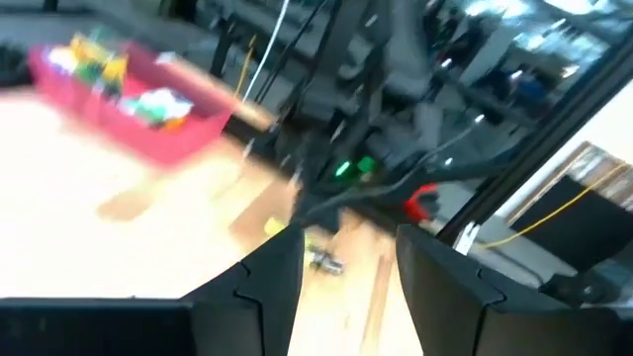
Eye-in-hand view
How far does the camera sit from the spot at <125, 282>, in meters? 0.340 meters
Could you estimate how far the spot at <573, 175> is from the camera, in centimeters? 295.2 centimeters
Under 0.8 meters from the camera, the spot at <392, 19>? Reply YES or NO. YES
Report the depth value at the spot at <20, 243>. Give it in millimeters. 322 millimeters
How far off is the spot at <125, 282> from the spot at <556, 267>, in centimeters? 394.1 centimeters
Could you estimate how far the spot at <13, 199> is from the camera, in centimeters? 35.3 centimeters
